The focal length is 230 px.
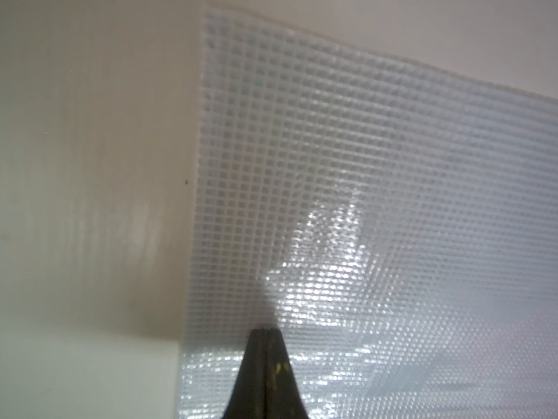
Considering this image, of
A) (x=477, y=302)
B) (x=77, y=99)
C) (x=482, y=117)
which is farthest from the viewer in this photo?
(x=477, y=302)

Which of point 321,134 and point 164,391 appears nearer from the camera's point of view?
point 321,134

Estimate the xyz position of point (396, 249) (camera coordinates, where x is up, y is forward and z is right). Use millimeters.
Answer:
(-14, 93, 45)

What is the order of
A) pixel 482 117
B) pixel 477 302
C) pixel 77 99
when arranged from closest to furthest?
pixel 77 99
pixel 482 117
pixel 477 302

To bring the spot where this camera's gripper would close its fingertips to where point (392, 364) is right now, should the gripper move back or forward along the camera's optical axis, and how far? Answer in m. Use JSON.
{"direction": "forward", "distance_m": 0.020}

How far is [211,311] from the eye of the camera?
0.09m

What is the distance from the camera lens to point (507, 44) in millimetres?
73

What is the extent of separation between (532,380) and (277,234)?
0.17m

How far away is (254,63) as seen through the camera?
0.06 metres

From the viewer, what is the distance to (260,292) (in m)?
0.09

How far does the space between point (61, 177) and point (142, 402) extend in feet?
0.31

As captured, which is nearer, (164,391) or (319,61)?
(319,61)

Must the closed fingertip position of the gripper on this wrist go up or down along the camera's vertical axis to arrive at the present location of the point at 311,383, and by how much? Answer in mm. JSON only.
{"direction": "down", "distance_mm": 26}

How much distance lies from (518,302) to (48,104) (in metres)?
0.19

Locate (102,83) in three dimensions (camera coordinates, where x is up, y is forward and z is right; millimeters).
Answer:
(30, 57, -46)

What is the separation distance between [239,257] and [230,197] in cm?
2.1

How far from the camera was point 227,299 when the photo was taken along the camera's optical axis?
87 mm

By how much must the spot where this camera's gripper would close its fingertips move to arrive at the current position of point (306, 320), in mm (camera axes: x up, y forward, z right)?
(7, 2, 17)

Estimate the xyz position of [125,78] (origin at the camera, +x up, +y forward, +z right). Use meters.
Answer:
(0.032, 0.058, -0.040)

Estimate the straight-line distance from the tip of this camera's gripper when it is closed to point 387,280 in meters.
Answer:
0.05

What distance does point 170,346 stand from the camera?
0.09m

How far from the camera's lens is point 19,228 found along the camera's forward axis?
0.214ft

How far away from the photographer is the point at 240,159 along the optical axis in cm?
7.1

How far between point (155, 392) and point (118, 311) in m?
0.04

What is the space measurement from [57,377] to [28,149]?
0.08 m

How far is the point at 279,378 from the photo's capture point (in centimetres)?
6.9
